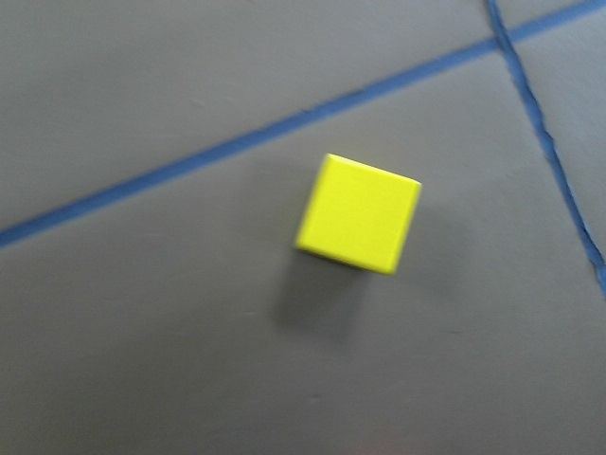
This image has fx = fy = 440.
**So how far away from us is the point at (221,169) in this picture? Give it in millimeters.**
255

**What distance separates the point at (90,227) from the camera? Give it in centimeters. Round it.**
25

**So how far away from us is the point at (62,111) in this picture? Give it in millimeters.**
251

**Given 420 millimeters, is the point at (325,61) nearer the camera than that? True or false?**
True

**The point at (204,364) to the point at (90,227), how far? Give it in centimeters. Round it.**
10

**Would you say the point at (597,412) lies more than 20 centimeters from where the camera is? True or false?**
True

